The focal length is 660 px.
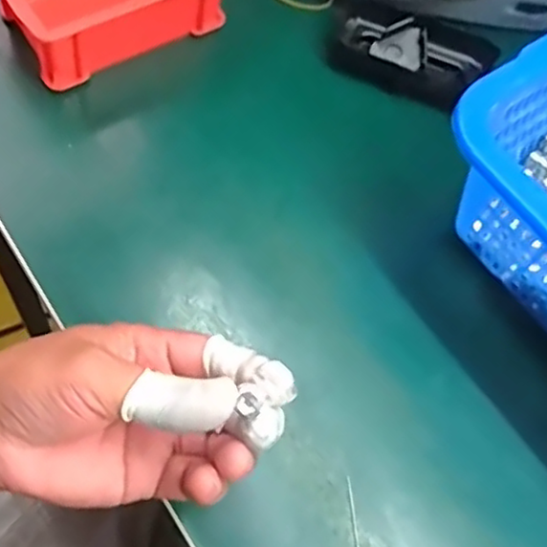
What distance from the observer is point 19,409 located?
0.266 m

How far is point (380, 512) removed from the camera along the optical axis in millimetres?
361

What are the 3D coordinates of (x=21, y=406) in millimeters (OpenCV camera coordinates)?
(-106, 56, 266)

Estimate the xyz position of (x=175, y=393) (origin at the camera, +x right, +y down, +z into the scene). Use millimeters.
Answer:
(-42, 50, 271)

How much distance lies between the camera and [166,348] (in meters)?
0.311

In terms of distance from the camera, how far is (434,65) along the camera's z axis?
0.490 metres

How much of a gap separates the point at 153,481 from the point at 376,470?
130 mm

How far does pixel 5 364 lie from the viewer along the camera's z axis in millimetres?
278

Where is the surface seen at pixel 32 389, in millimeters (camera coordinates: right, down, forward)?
(-102, 49, 265)

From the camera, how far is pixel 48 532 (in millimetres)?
471

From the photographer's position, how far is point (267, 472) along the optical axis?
35.7 centimetres

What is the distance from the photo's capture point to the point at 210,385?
0.273m

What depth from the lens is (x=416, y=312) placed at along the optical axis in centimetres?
42.3
